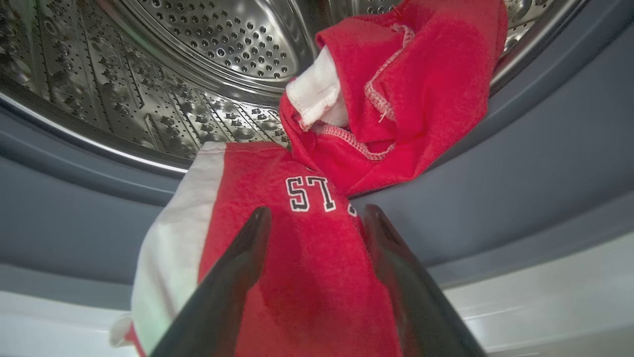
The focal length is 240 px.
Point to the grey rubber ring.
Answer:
(74, 214)

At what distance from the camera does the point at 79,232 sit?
0.403 feet

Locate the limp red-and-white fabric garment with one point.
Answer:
[307, 267]
